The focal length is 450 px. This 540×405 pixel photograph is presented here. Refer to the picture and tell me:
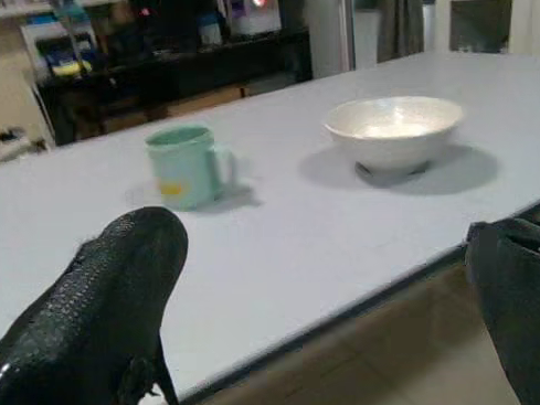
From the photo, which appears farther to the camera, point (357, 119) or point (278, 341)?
point (357, 119)

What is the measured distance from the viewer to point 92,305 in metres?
0.065

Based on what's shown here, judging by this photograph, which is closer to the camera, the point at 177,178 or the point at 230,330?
the point at 230,330

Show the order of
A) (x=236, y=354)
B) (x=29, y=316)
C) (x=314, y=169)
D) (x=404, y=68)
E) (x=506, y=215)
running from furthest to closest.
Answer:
(x=404, y=68)
(x=314, y=169)
(x=506, y=215)
(x=236, y=354)
(x=29, y=316)

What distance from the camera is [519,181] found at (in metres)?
0.431

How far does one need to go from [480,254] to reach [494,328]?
0.015m

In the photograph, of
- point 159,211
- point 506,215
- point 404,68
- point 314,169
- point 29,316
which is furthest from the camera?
point 404,68

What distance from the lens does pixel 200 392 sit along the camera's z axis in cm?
26.9

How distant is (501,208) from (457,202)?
3.8 centimetres

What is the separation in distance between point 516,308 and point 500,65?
36.88 inches

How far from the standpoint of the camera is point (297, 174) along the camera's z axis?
1.712ft

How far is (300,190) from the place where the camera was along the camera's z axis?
0.486 m

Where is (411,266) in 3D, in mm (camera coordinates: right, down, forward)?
(108, 49, 340)

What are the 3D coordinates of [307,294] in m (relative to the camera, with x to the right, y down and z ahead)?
(0.028, 0.068, 0.331)

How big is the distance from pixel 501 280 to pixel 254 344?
22.9 cm

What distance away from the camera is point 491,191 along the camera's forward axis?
0.422m

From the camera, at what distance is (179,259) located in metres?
0.100

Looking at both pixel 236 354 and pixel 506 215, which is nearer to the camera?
pixel 236 354

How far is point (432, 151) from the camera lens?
44.4cm

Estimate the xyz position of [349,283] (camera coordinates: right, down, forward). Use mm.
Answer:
(59, 60, 334)

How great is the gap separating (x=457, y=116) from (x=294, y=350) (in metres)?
0.338

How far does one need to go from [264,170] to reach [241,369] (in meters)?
0.301

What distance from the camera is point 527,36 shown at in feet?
3.895
